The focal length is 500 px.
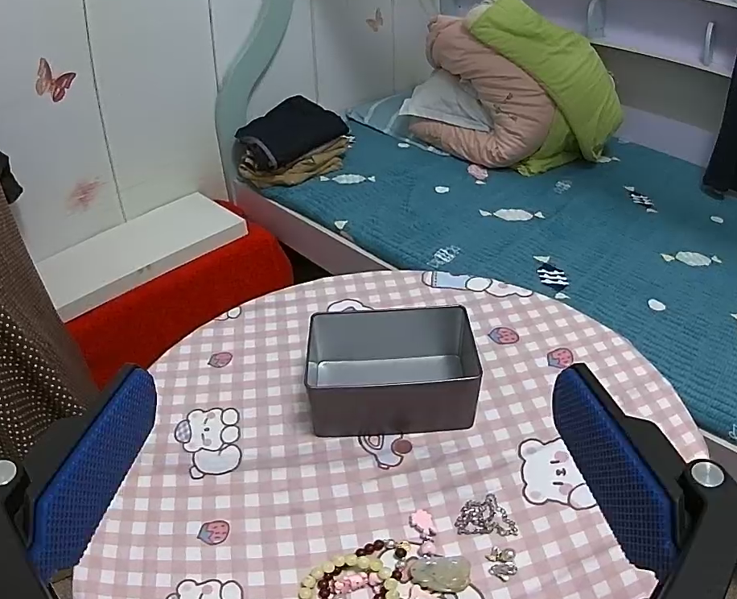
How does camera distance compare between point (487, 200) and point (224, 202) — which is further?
point (224, 202)

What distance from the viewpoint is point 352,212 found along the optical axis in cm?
130.5

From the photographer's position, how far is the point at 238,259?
4.413ft

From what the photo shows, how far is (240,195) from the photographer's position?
1575mm

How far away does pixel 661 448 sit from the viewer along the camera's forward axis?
0.081 m

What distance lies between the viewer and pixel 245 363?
19.83 inches

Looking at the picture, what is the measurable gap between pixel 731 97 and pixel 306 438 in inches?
59.94

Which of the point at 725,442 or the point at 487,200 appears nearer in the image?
the point at 725,442

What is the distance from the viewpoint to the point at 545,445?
1.333ft

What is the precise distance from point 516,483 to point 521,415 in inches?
2.95

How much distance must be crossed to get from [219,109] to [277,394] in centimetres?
126.3

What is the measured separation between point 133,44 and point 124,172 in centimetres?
38.9

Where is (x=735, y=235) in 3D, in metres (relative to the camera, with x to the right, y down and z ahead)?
(1.054, -0.140, 1.123)

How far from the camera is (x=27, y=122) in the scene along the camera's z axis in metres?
1.055

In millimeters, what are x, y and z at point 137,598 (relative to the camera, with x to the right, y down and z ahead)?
(-170, 236, 298)

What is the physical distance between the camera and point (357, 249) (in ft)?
4.032

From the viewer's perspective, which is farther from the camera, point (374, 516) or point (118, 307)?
point (118, 307)

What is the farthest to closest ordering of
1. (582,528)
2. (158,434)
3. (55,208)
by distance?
1. (55,208)
2. (158,434)
3. (582,528)

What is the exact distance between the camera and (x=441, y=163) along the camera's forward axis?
154.0 centimetres

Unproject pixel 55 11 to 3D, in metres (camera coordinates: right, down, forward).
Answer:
(-0.846, -0.736, 0.956)

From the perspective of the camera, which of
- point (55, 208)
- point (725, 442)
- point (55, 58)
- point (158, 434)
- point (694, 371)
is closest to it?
point (158, 434)

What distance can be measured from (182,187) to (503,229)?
1.009 meters

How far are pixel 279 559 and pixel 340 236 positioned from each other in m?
0.998
